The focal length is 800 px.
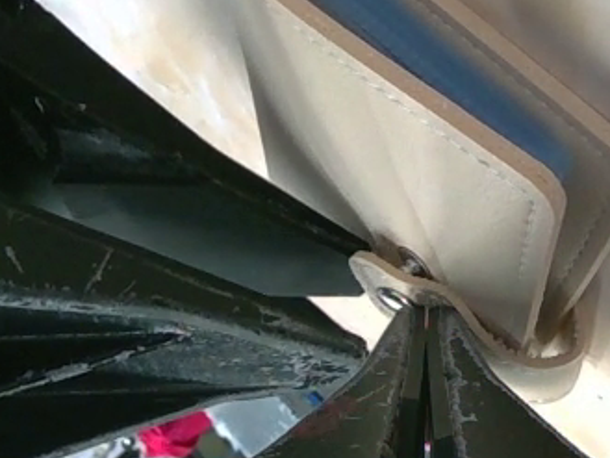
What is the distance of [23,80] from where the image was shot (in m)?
0.137

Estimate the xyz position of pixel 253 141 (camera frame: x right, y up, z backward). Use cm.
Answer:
(-1.3, 2.4, -23.0)

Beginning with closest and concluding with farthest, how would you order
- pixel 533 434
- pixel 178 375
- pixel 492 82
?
pixel 533 434, pixel 492 82, pixel 178 375

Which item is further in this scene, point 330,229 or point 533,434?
point 330,229

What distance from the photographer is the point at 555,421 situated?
177 mm

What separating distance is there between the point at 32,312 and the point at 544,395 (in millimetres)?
90

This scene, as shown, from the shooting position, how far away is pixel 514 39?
10.7 cm

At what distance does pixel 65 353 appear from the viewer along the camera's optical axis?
144 mm

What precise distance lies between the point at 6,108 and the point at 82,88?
0.042 feet

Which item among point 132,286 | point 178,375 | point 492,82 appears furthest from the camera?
point 178,375

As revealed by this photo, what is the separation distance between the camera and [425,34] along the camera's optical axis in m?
0.114

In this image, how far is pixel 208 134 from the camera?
0.859 feet

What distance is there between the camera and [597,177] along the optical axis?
104 mm

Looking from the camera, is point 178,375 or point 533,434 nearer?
point 533,434

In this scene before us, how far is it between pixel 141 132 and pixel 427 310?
5.8cm

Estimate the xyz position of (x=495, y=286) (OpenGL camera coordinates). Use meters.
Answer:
(0.030, -0.009, -0.124)

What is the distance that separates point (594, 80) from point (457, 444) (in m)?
0.049

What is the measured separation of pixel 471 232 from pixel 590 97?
0.028 metres

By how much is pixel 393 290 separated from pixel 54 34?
7.3 centimetres

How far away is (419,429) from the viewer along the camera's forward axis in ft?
0.312

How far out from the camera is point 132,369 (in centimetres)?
15.1

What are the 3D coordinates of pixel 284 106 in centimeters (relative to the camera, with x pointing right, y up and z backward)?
(-0.3, 2.2, -14.5)

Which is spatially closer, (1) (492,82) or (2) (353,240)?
(1) (492,82)
